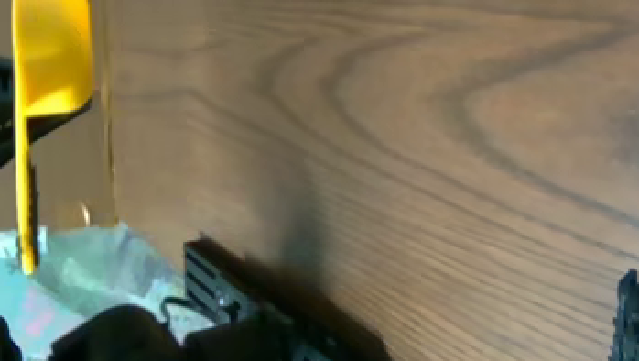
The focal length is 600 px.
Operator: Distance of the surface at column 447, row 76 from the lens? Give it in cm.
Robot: Roughly 30.5 centimetres from the viewpoint.
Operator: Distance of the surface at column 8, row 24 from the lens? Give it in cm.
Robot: Roughly 79.2 centimetres from the viewpoint.
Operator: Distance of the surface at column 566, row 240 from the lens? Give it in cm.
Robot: Roughly 26.1 centimetres from the viewpoint.
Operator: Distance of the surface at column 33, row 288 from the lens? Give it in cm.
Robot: Roughly 89.1 centimetres from the viewpoint.
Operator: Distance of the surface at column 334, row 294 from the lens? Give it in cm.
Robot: Roughly 42.0 centimetres from the viewpoint.
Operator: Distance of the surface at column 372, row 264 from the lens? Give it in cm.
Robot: Roughly 37.8 centimetres from the viewpoint.
